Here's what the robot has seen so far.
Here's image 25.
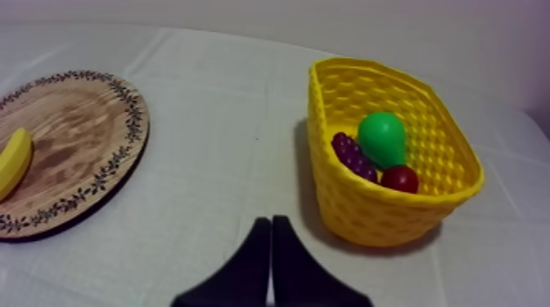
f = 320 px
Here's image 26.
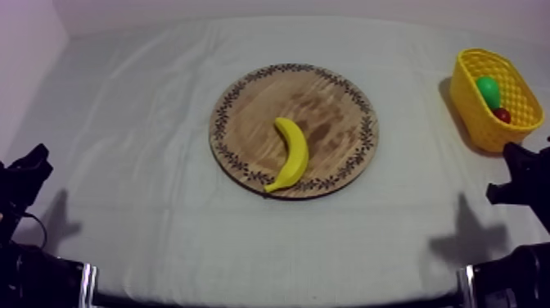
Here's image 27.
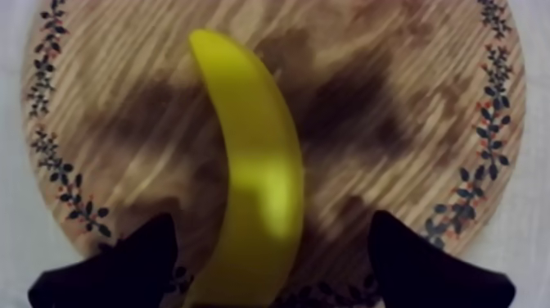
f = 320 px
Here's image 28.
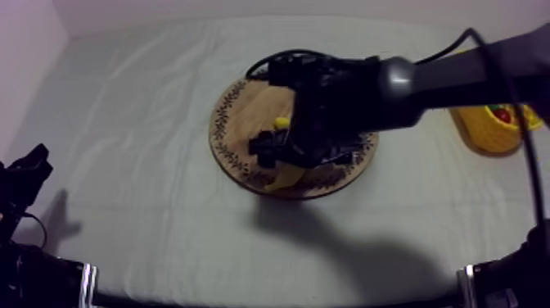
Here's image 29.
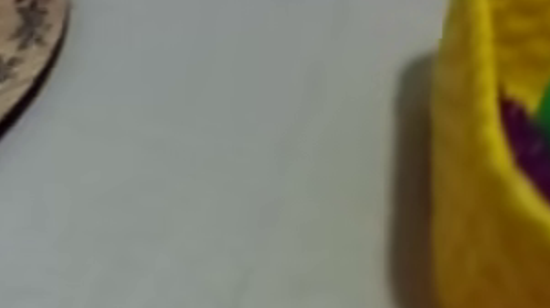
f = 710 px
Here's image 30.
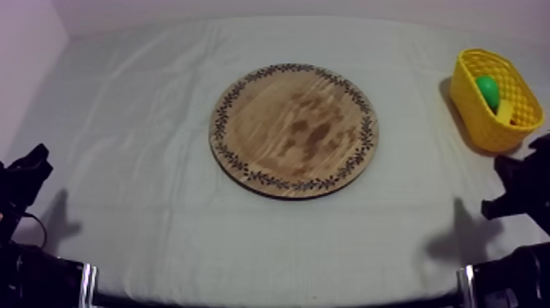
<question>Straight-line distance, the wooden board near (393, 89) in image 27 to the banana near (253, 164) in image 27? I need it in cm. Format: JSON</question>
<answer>{"answer_cm": 8.5}</answer>
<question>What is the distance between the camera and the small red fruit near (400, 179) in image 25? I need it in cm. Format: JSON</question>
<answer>{"answer_cm": 34.1}</answer>
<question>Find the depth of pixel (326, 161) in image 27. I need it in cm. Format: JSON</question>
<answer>{"answer_cm": 15.2}</answer>
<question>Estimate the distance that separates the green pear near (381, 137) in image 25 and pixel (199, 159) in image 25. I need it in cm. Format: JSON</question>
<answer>{"answer_cm": 22.1}</answer>
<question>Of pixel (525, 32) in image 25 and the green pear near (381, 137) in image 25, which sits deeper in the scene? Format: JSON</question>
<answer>{"answer": "pixel (525, 32) in image 25"}</answer>
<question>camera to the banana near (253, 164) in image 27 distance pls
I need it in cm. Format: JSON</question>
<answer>{"answer_cm": 11.6}</answer>
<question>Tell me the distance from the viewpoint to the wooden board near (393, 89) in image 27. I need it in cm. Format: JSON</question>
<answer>{"answer_cm": 15.3}</answer>
